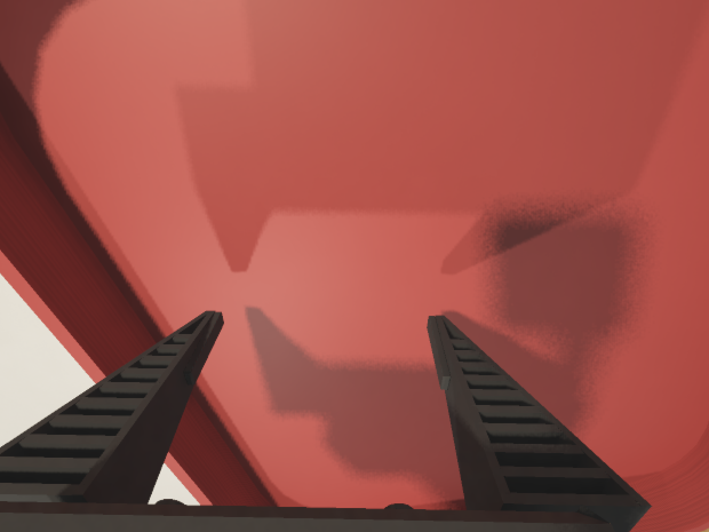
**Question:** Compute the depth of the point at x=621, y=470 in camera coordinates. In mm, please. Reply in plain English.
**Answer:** From where the picture was taken, the point at x=621, y=470 is about 190 millimetres away.

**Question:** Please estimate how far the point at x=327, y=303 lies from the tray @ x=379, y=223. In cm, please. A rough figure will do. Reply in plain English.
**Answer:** A string stretched from the point at x=327, y=303 to the tray @ x=379, y=223 would measure 4 centimetres.

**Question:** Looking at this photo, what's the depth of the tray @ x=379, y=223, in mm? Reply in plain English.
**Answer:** The distance from the camera to the tray @ x=379, y=223 is 122 millimetres.

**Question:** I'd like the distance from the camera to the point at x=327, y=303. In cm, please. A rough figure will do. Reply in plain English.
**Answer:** Along the camera's viewing axis, the point at x=327, y=303 is 14 centimetres out.

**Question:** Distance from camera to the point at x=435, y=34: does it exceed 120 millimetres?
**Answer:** No

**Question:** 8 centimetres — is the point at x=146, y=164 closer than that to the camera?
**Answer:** No

